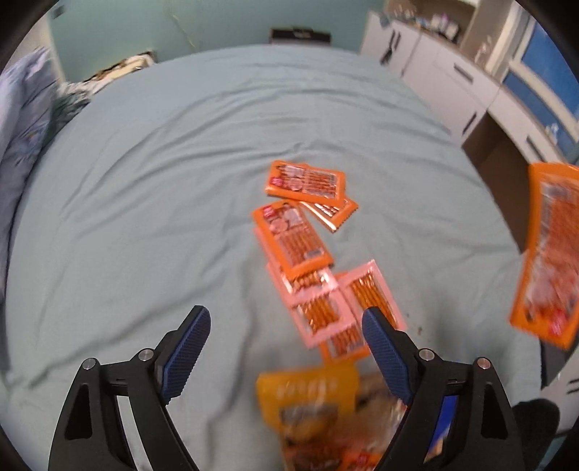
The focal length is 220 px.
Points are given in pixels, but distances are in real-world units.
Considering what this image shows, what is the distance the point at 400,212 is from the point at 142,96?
66.5 centimetres

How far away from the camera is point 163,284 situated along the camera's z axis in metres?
0.23

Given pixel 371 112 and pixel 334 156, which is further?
pixel 371 112

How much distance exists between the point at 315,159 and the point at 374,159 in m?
0.11

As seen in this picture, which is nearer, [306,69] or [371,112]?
[371,112]

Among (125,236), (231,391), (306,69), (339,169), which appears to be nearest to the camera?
(231,391)

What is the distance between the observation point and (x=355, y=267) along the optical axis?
26.9 cm

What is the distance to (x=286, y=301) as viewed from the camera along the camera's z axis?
9.46 inches

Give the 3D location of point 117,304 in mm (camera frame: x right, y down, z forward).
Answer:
(-212, 72, 215)

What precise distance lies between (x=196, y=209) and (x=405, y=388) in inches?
11.44

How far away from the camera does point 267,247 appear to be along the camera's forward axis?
265 millimetres

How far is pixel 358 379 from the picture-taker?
134 mm

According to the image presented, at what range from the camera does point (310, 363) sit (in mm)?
219

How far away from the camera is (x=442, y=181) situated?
0.36 meters

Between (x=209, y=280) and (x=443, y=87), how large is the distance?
1356mm

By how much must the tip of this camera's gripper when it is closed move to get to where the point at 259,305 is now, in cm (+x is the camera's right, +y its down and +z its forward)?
(-3.0, 3.0, 10.9)

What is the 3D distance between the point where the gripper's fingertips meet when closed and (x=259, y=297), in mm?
119

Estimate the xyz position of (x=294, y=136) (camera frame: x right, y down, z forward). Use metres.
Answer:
(0.013, -0.190, 0.352)

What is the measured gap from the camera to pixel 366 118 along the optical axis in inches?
15.90

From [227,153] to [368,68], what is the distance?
656 mm

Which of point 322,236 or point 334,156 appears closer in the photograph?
point 322,236

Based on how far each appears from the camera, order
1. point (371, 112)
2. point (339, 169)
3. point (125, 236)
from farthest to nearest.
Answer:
point (371, 112), point (339, 169), point (125, 236)

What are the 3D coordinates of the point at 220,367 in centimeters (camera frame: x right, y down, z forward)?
(-7.1, 12.8, 20.7)

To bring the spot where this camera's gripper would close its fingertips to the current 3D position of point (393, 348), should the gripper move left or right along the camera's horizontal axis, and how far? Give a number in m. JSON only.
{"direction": "right", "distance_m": 0.043}

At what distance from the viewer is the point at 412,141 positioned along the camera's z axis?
394 millimetres

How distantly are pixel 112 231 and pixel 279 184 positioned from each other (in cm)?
25.6

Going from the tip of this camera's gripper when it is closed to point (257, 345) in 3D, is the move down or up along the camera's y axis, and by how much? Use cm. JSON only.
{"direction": "down", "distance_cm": 7.0}
